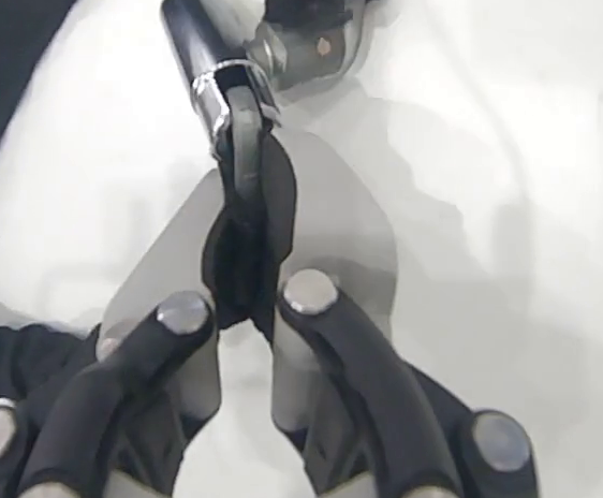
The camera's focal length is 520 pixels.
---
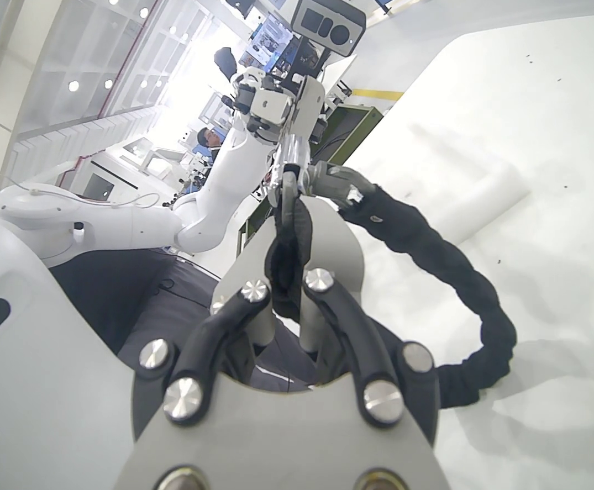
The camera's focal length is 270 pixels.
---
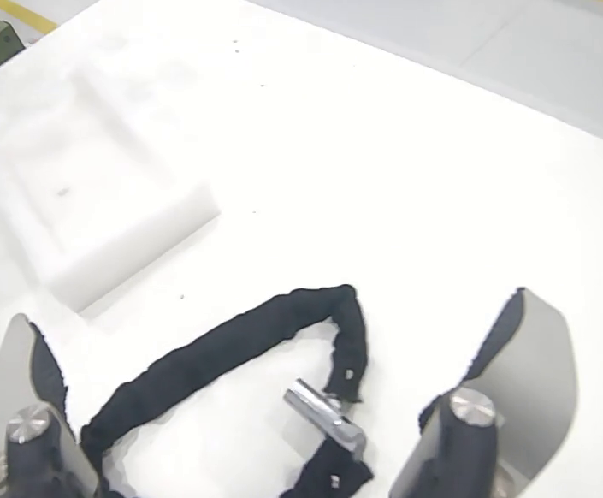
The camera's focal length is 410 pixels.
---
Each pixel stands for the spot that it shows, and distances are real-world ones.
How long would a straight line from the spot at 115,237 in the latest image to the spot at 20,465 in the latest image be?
About 26.6 cm.

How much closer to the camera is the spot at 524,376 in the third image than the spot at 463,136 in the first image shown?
4.7 cm.

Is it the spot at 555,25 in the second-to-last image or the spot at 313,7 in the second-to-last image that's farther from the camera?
The spot at 555,25 in the second-to-last image.

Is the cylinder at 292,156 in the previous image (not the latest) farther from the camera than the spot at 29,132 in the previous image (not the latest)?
Nope.

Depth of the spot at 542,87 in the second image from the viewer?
About 33.1 cm.

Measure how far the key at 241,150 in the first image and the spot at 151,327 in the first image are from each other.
About 4.6 cm.

